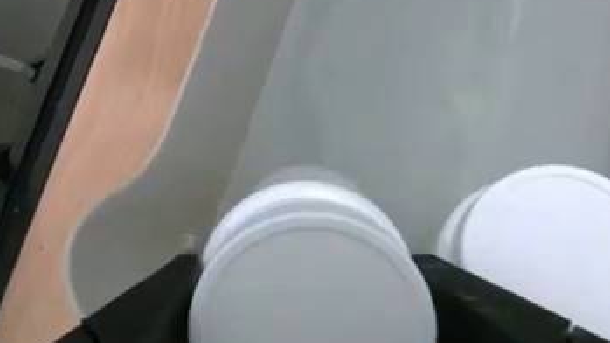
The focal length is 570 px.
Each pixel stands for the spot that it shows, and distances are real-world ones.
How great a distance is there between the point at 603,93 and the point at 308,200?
5.61 inches

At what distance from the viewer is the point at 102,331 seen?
0.070 meters

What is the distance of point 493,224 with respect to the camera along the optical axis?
11.3cm

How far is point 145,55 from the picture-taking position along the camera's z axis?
0.211 metres

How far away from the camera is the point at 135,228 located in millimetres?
136

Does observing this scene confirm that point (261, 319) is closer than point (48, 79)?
Yes

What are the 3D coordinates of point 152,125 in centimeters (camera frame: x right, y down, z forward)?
(-5.7, -1.7, 20.6)

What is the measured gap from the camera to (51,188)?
0.665 ft

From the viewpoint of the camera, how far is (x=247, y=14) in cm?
16.5

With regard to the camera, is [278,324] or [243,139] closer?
[278,324]

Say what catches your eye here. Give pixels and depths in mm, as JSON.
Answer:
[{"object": "white pill bottle", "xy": [313, 321], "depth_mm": 83}, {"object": "cap", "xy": [289, 219], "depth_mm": 82}]

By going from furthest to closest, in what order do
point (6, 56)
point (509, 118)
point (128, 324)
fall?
point (6, 56) → point (509, 118) → point (128, 324)

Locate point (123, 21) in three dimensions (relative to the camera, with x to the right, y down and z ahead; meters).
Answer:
(-0.071, -0.058, 0.215)

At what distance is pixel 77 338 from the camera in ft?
0.223

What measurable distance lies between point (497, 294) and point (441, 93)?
0.388 feet

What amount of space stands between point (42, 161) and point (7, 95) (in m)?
0.990

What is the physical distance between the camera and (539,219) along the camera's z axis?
112 mm
